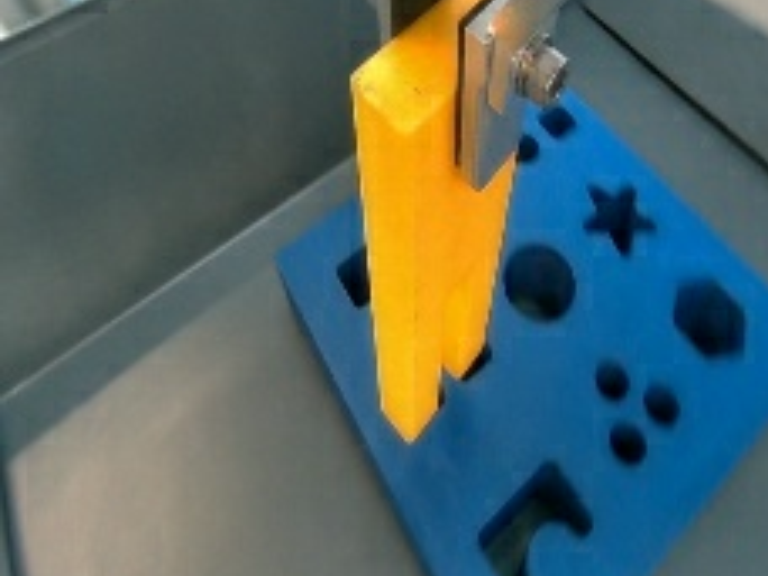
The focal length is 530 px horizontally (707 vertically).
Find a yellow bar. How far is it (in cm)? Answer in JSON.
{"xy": [432, 240], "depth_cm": 16.2}
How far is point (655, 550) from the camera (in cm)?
24.4
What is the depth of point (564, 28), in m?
0.50
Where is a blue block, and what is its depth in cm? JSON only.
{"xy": [634, 358], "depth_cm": 28.9}
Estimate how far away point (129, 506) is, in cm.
30.7
